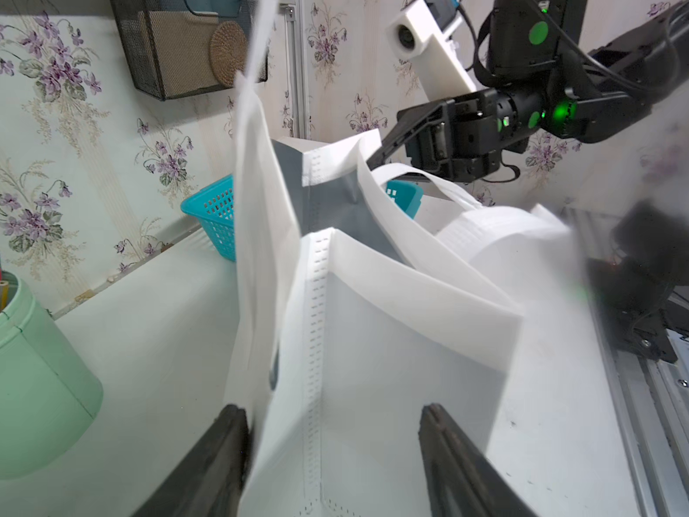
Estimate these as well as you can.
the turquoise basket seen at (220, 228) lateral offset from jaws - 18 centimeters to the left
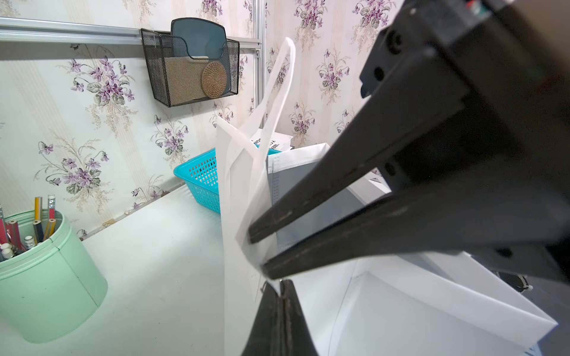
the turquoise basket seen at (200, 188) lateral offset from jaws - 20 centimeters to the left
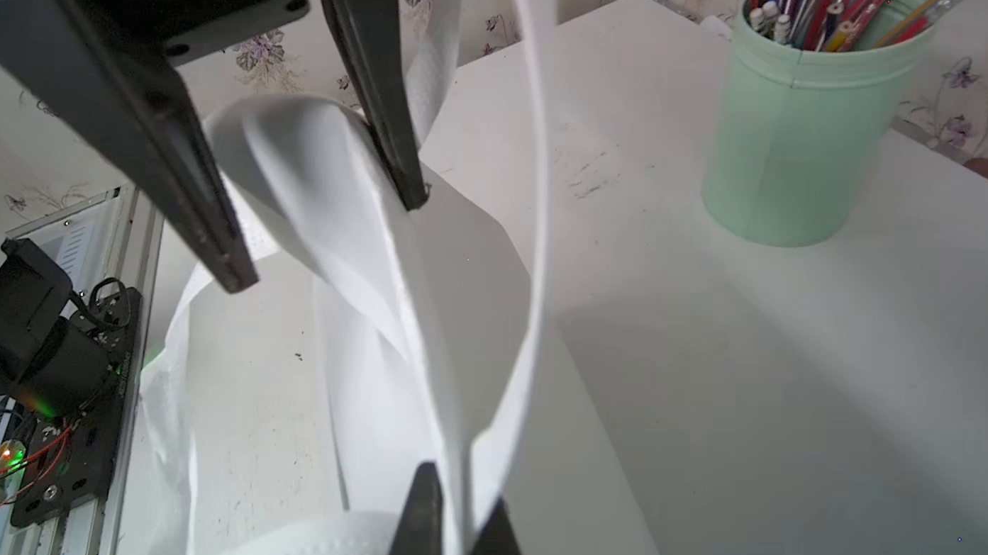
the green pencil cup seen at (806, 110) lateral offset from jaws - 22 centimeters to the right
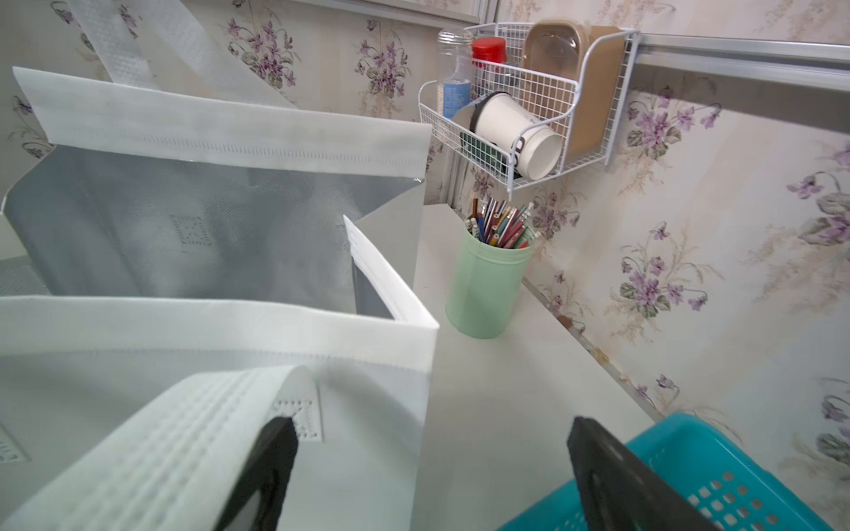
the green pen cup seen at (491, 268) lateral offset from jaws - 8 centimeters to the right
